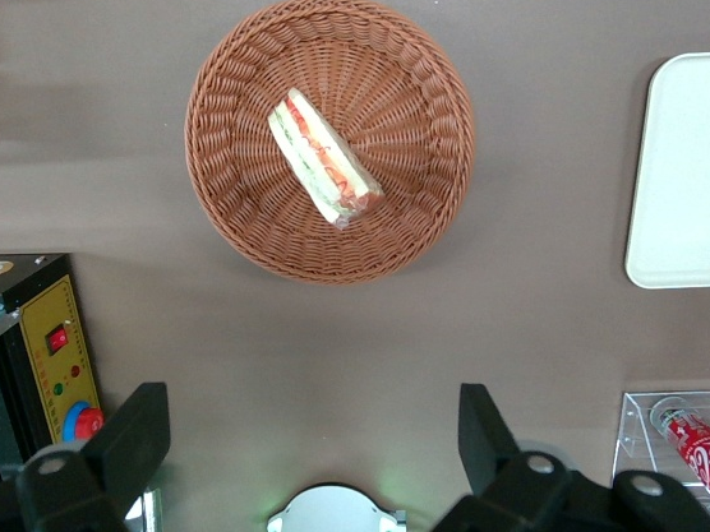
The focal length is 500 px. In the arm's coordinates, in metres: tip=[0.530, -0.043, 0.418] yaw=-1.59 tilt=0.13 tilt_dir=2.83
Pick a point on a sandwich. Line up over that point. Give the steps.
Sandwich: at (322, 157)
Where the gripper would land: (350, 198)
Error right in the picture ≈ -0.028 m
Error up in the picture ≈ 0.031 m
Picture right, in the arm's axes = (cos(yaw), sin(yaw)) = (cos(-1.59), sin(-1.59)) = (-0.019, -1.000)
Picture up, in the arm's axes = (-sin(yaw), cos(yaw)) = (1.000, -0.019)
Move = error right · picture right + error up · picture up = -0.028 · (-0.019, -1.000) + 0.031 · (1.000, -0.019) = (0.032, 0.027) m
Goal = tip + move = (0.530, -0.043) + (0.032, 0.027) = (0.562, -0.016) m
Length of the move = √(0.032² + 0.027²) = 0.042 m
Lined up before moving (within 0.02 m)? 0.042 ≥ 0.02, so no
